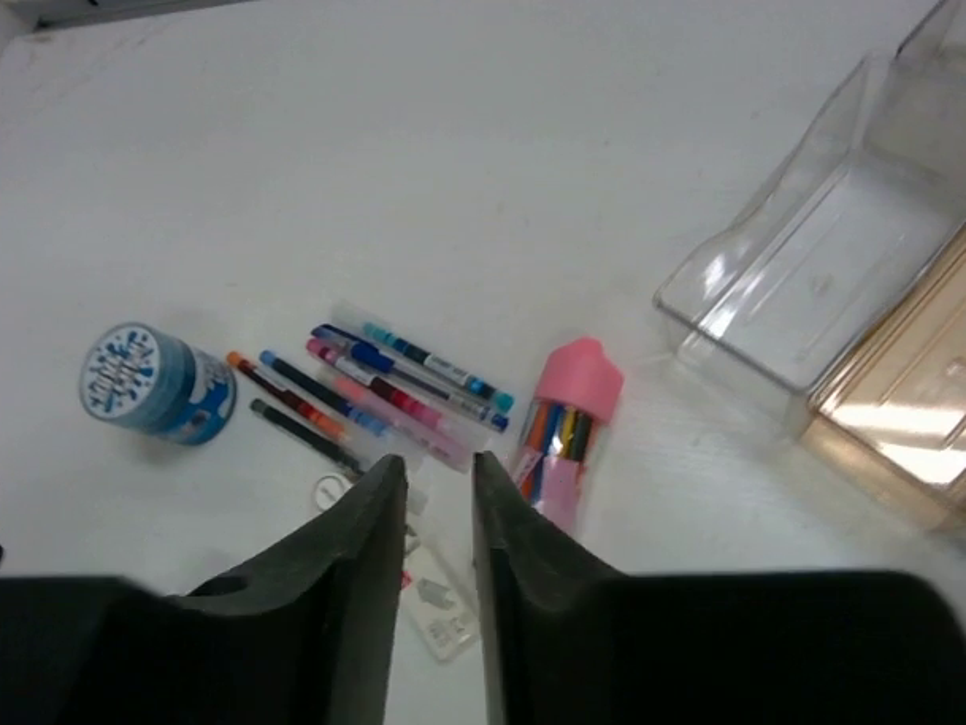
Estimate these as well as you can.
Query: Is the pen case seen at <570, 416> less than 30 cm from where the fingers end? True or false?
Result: True
